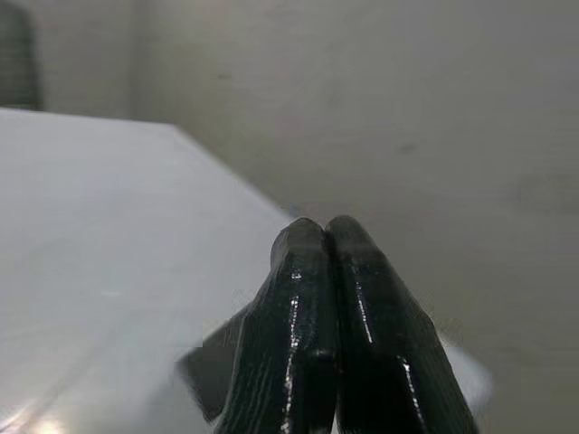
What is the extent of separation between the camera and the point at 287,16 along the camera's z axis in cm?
77.9

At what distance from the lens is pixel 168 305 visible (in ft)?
0.844

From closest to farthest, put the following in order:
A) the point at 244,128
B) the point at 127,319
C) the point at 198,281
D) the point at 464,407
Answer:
the point at 464,407, the point at 127,319, the point at 198,281, the point at 244,128

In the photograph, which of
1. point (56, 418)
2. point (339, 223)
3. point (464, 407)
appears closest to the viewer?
point (464, 407)

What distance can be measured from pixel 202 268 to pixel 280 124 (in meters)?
0.546

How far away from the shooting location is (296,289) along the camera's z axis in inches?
2.50

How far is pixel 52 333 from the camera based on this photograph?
0.218m

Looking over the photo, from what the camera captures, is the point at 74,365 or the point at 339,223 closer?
the point at 339,223

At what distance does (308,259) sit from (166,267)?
0.843ft

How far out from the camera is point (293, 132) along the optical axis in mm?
787

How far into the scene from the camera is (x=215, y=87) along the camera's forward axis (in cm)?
93.0

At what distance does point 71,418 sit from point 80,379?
0.021 metres

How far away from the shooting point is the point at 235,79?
2.823 feet

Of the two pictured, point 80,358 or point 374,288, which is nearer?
point 374,288

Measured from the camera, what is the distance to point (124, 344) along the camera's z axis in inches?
8.57

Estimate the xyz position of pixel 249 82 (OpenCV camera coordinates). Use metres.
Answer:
(-0.090, -0.291, 0.831)

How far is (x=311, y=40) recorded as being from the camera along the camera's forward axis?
29.86 inches

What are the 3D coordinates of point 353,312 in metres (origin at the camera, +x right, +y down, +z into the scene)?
(0.011, 0.017, 0.063)

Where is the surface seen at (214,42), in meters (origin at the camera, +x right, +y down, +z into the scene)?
(-0.185, -0.421, 0.918)

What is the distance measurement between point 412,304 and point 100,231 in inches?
13.25

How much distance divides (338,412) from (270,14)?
2.834ft

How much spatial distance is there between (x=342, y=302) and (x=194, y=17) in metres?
1.123

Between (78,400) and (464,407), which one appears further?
(78,400)
